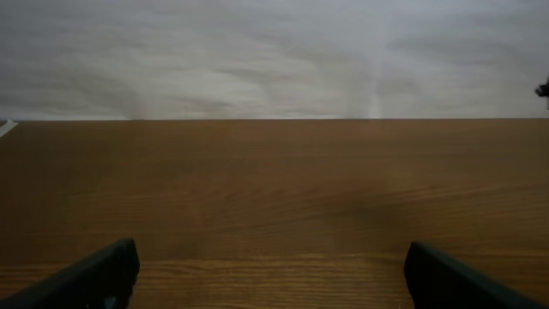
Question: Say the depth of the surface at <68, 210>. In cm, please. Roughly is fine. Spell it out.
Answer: Thirty-seven centimetres.

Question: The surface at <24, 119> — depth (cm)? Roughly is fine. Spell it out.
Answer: Sixty-two centimetres.

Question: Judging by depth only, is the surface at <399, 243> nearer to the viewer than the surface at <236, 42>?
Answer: Yes.

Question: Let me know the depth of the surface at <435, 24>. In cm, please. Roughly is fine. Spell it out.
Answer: Fifty-five centimetres.

